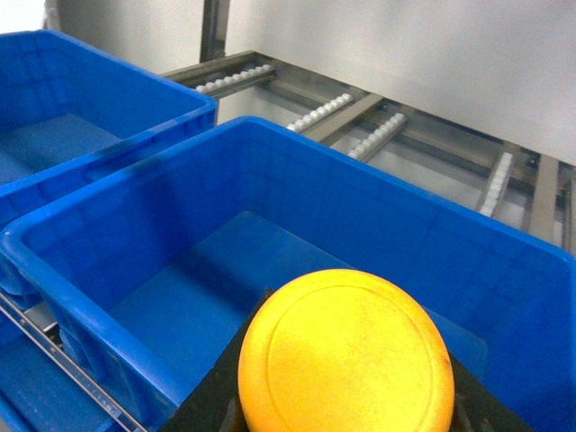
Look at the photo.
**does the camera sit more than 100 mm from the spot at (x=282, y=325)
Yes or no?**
no

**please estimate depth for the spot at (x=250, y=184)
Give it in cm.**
approximately 53.9 cm

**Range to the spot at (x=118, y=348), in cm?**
approximately 22.1 cm

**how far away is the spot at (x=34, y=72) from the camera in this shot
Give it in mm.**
approximately 657 mm

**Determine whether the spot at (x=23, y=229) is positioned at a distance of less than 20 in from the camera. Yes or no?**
yes

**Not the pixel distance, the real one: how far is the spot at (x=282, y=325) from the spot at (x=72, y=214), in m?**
approximately 0.328 m

